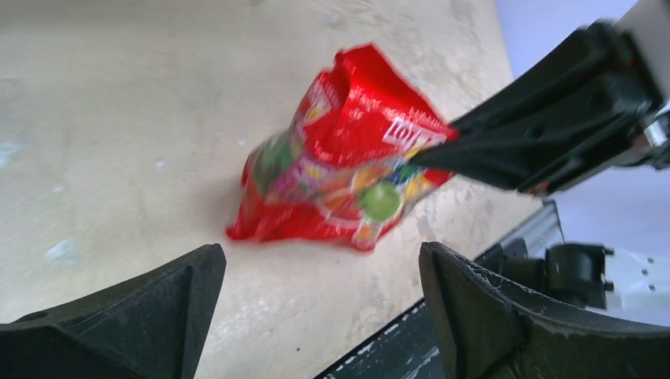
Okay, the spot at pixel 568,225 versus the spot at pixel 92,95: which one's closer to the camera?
spot at pixel 92,95
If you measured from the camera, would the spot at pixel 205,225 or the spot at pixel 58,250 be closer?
spot at pixel 58,250
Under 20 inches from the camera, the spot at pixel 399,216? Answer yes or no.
yes
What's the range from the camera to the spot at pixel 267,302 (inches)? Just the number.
11.9
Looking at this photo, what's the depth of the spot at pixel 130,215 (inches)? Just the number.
9.6
